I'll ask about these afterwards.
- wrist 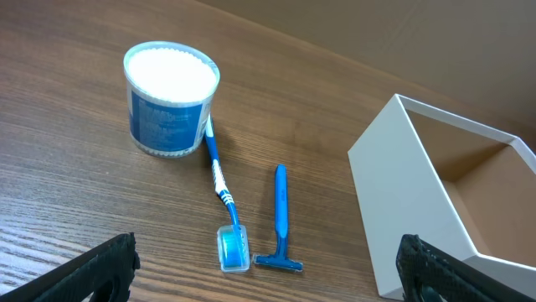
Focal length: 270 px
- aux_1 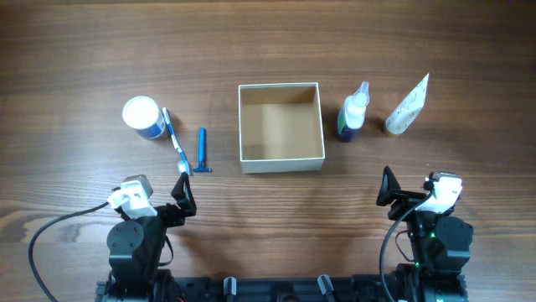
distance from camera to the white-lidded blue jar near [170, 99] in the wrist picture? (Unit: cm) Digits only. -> 21.6
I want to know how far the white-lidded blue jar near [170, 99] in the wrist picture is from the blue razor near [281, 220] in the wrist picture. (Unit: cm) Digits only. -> 14.4
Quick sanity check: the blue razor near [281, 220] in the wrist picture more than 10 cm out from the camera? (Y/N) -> Y
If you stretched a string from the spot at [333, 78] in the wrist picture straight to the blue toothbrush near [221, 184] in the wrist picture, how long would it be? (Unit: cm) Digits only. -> 33.9
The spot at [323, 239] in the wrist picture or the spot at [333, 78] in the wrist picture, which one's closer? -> spot at [323, 239] in the wrist picture
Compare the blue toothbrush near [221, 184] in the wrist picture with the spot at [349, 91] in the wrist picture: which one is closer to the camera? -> blue toothbrush near [221, 184] in the wrist picture
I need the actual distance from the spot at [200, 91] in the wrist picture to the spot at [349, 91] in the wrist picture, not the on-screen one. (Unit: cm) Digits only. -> 33.8
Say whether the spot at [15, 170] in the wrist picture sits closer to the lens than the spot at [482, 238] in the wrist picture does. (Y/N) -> Y
